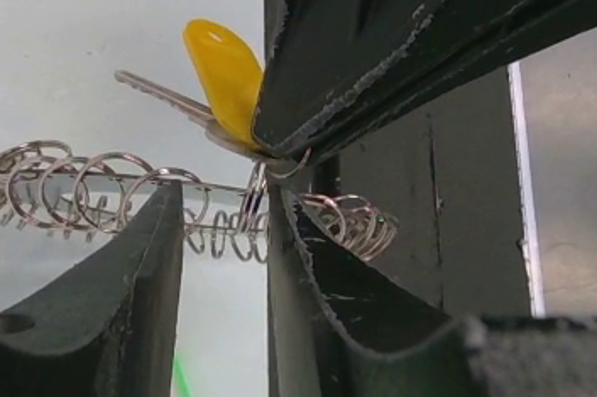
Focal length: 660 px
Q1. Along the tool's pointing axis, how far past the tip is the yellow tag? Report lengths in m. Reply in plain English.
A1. It's 0.022 meters.

